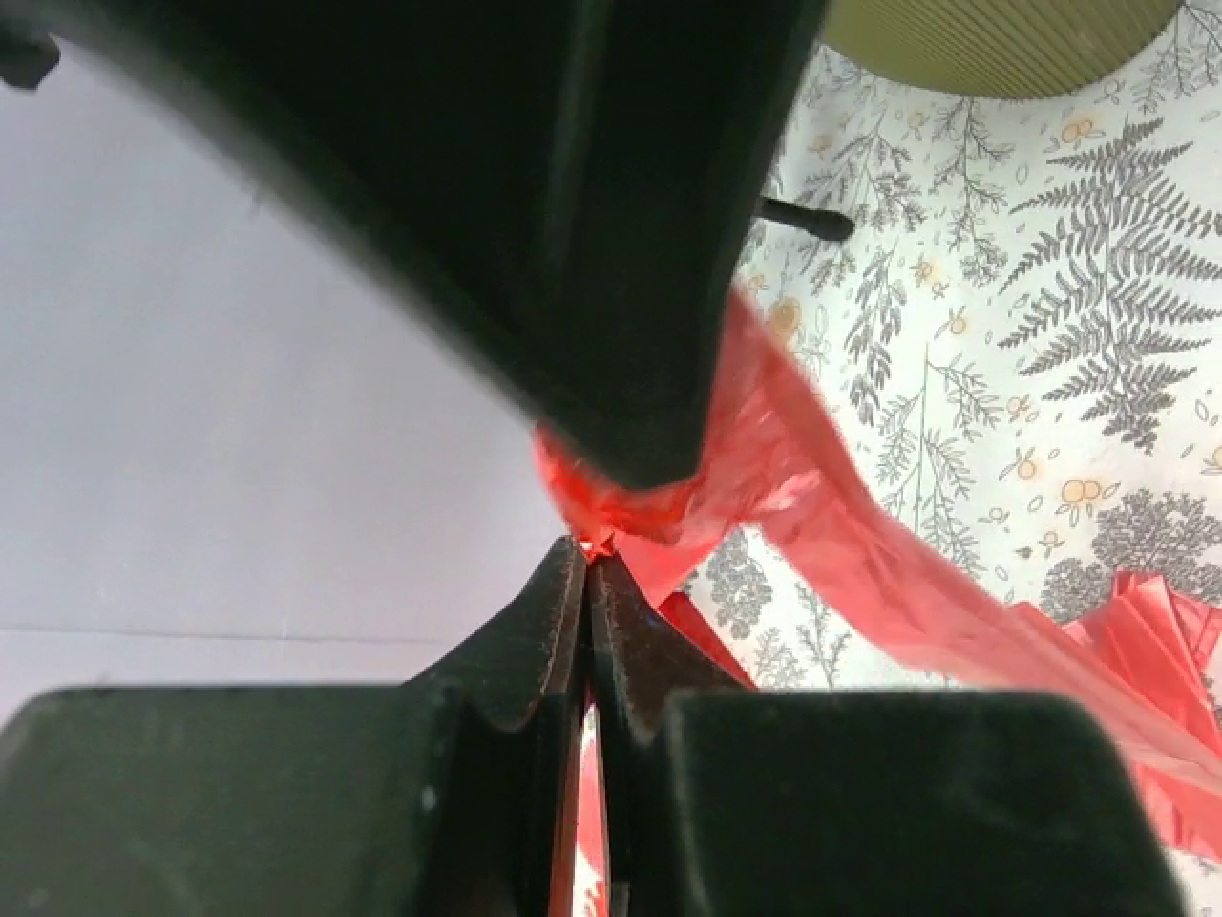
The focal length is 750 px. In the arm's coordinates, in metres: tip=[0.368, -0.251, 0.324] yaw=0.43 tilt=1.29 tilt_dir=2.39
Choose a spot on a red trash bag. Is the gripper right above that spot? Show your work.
Red trash bag: at (778, 472)
Spot straight below the gripper: (1125, 600)
Offset right in the image ≈ 0.019 m, ignoring height (the point only appears left of the landing spot because of the viewpoint)
Offset up in the image ≈ 0.019 m
Image right, in the arm's axes = (cos(yaw), sin(yaw)) = (cos(0.43), sin(0.43)) = (0.909, 0.417)
Image up, in the arm's axes = (-sin(yaw), cos(yaw)) = (-0.417, 0.909)
Move = offset right * image right + offset up * image up = 0.019 * (0.909, 0.417) + 0.019 * (-0.417, 0.909) = (0.009, 0.025) m
Goal = tip + move = (0.368, -0.251) + (0.009, 0.025) = (0.377, -0.226) m
Length of the move = sqrt(0.009^2 + 0.025^2) = 0.027 m
Lined up (within 0.02 m)? 0.027 >= 0.02, so no
